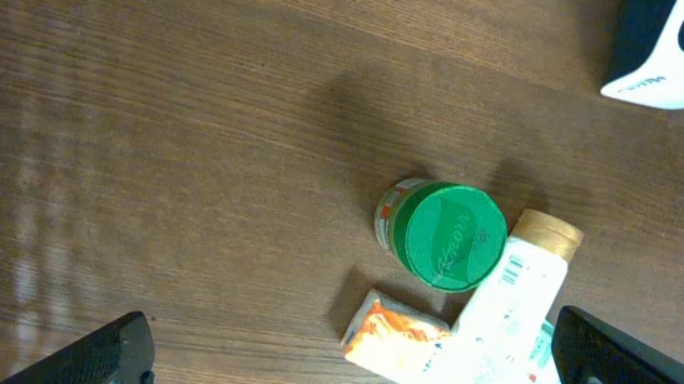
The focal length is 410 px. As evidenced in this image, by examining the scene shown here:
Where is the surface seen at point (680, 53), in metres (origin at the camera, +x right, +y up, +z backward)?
(0.239, 0.098, -0.275)

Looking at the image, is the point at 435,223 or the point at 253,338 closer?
the point at 435,223

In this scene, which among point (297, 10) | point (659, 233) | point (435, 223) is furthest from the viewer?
point (659, 233)

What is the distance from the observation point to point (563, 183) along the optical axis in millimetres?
342

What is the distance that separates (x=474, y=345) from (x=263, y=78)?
0.843ft

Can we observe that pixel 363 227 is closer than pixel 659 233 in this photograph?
Yes

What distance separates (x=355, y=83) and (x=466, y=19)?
10.5 centimetres

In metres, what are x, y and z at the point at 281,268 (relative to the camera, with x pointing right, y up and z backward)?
(-0.046, -0.058, -0.313)

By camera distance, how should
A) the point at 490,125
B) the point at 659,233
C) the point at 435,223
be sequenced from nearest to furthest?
the point at 435,223, the point at 490,125, the point at 659,233

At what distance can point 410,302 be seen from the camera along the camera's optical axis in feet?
1.083

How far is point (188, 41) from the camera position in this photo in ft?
0.954

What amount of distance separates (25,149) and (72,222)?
0.188ft

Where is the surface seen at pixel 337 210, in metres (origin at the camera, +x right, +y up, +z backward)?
(-0.003, -0.014, -0.316)

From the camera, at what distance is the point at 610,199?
13.79 inches

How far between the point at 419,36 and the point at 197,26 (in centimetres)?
16.5

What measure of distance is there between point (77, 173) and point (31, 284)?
8.4 cm

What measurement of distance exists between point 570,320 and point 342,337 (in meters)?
0.258

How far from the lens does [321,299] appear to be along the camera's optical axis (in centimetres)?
32.0

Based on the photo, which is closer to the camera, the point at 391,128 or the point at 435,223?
the point at 435,223

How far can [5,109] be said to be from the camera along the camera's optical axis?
10.93 inches

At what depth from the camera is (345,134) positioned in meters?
0.312

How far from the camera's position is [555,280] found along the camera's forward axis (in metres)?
0.298

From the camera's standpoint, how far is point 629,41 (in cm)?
31.0
